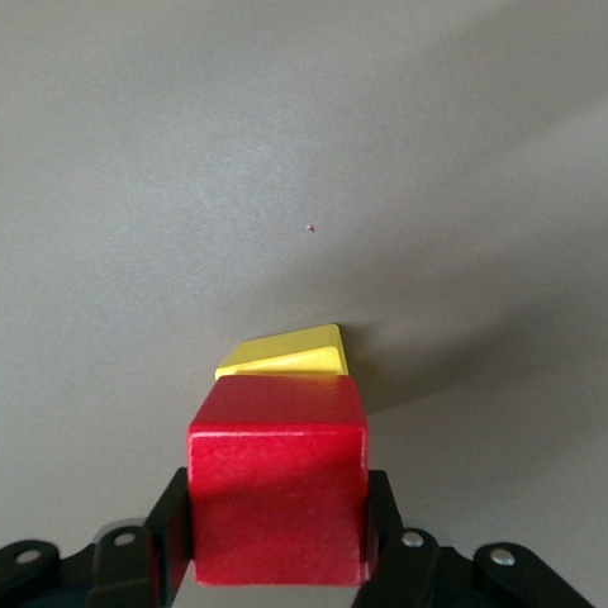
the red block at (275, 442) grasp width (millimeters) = 50
